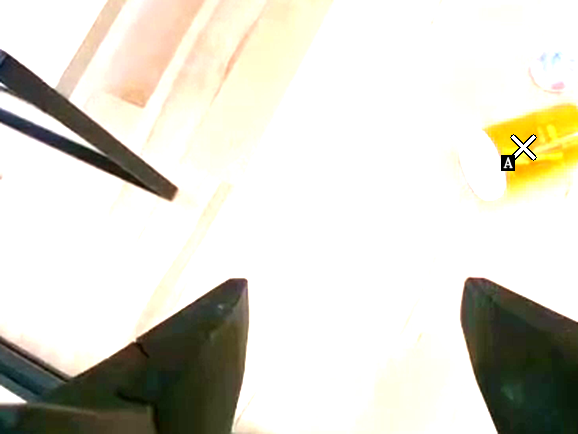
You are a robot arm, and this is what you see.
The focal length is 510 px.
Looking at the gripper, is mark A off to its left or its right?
right
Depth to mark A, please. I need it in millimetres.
300 millimetres
